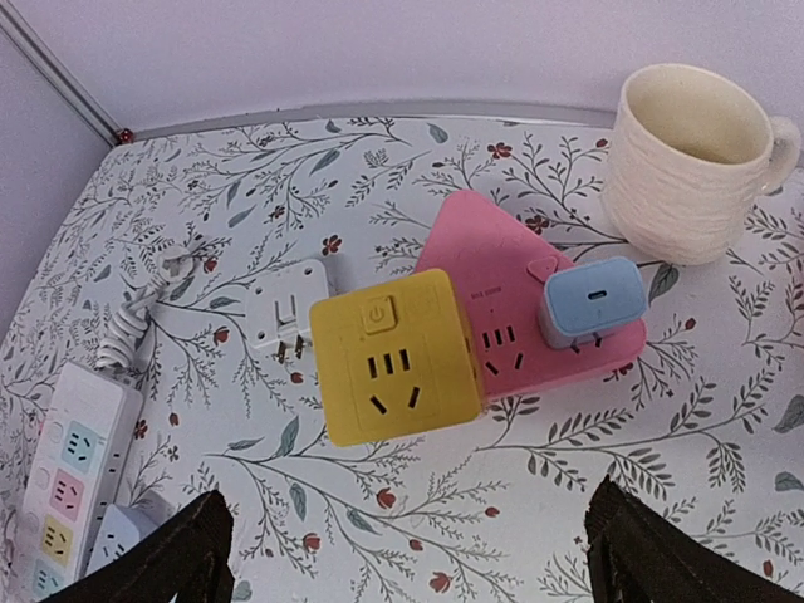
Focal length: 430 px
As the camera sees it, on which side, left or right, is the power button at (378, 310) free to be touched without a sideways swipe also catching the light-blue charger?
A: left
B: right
A
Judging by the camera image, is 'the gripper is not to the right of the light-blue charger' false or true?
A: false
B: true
B
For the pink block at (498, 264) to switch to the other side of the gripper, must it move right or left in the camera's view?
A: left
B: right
A
